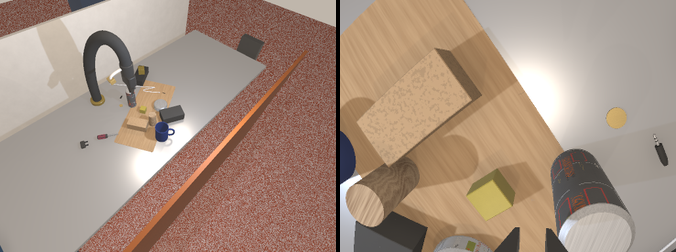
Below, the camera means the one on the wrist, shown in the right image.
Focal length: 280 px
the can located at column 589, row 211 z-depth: 6.4 in
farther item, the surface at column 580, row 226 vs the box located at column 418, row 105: the box located at column 418, row 105
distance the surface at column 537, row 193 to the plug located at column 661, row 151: 5.7 in
